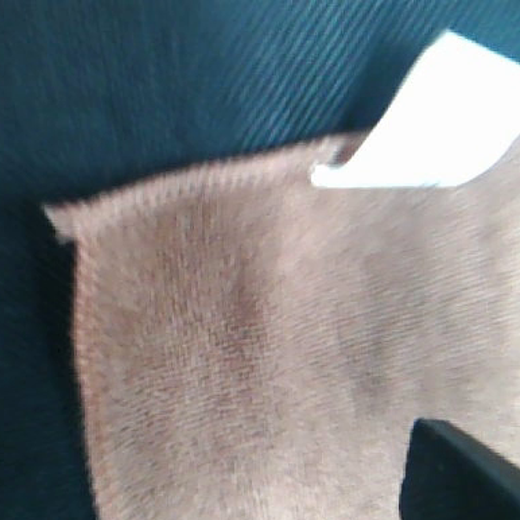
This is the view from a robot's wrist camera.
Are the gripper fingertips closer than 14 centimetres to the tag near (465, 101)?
yes
